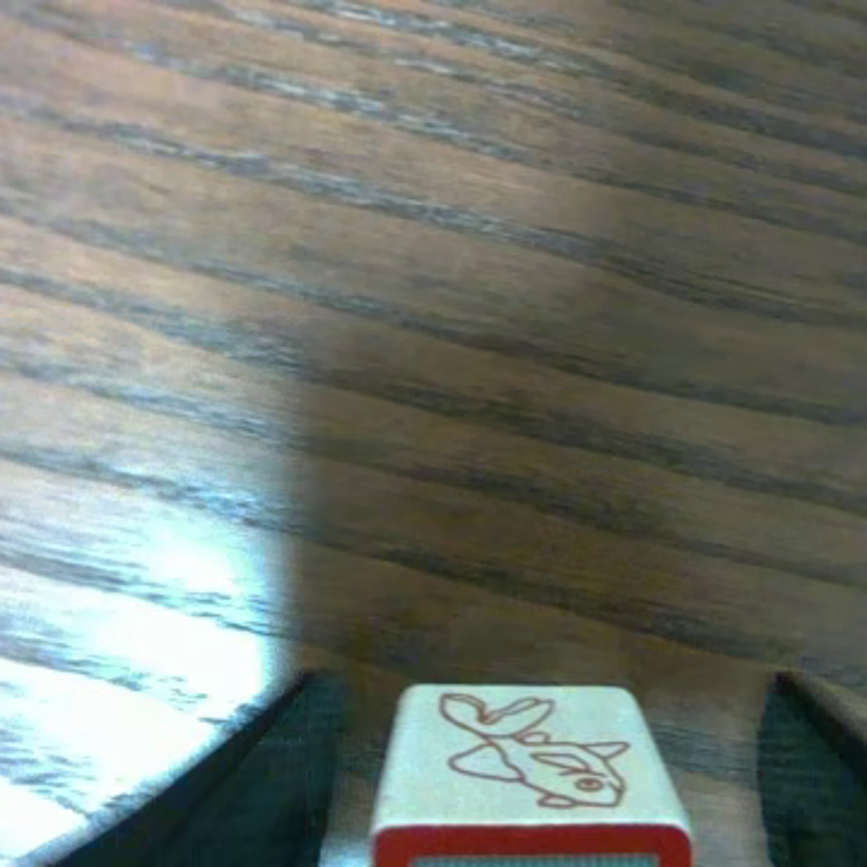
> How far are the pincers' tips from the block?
approximately 0.021 m
